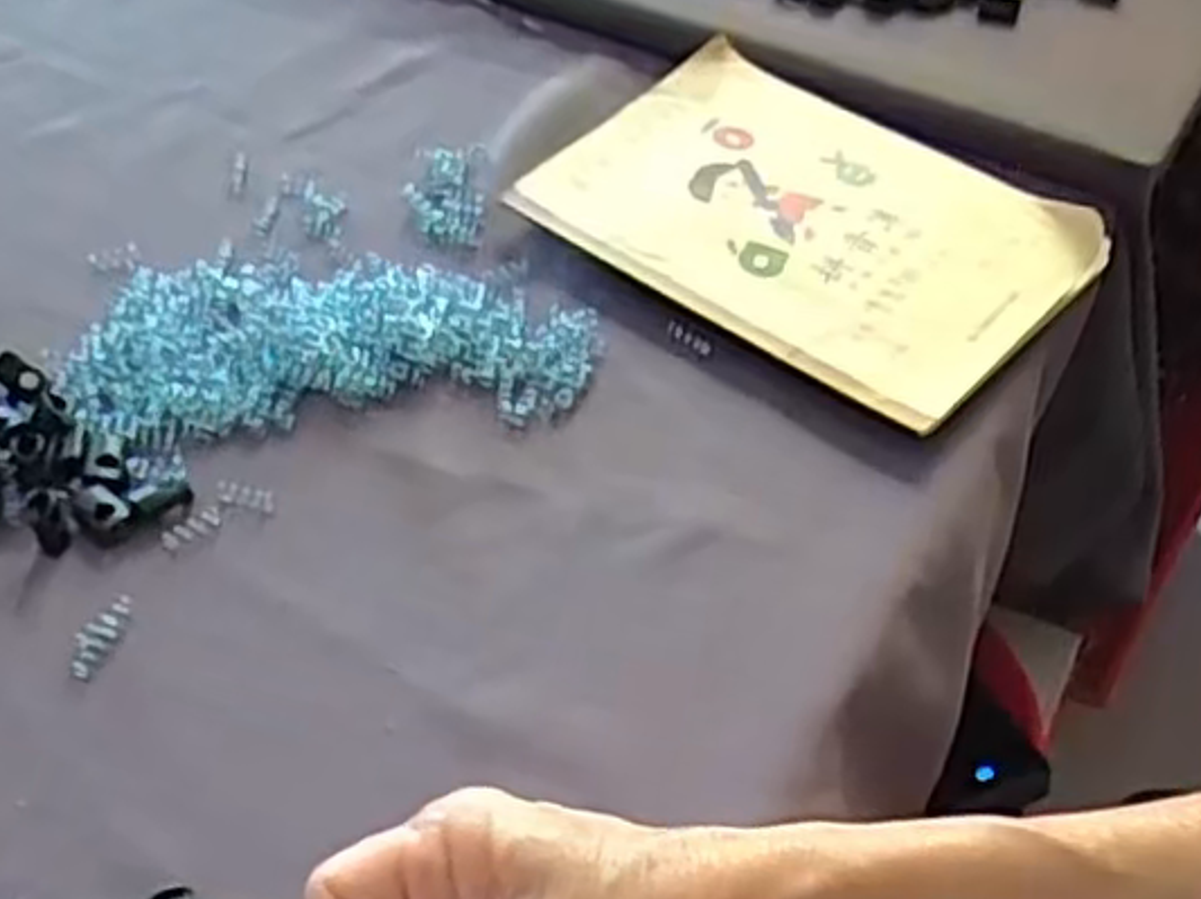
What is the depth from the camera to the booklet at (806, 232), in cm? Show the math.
Opposite edges: (504, 193), (1108, 260)
Physical span across the line of sight ≈ 25.0 cm
Span in pixels = √((1108 − 504)² + (260 − 193)²) = 608 px
Focal length ≈ 1410 px
Depth = focal length × physical span / span in pixels = 1410 × 25.0 / 608 = 58.0 cm
